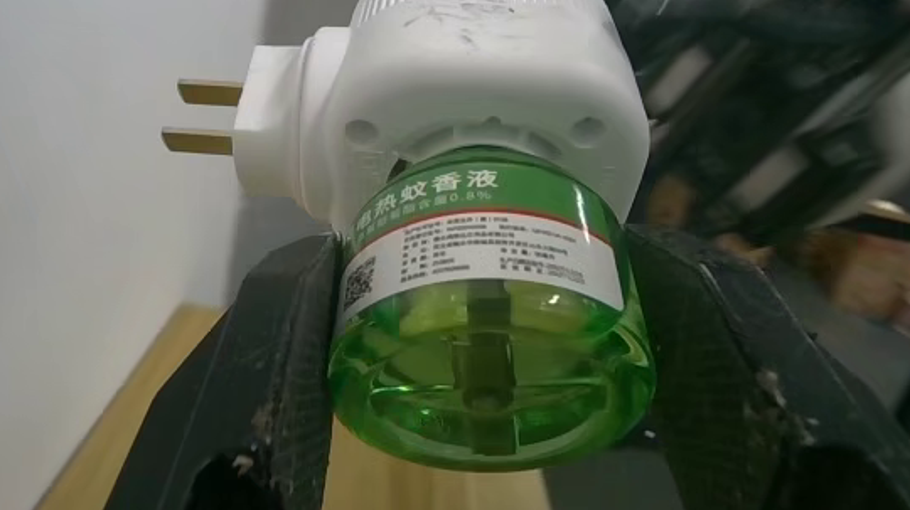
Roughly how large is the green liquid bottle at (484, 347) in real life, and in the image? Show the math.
Physical size ≈ 4.1 cm
Endpoints: (442, 155), (512, 469)
Size in the image = √((512 − 442)² + (469 − 155)²) = 322 px
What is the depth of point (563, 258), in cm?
7.5
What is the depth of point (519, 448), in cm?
8.4
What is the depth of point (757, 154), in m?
0.162
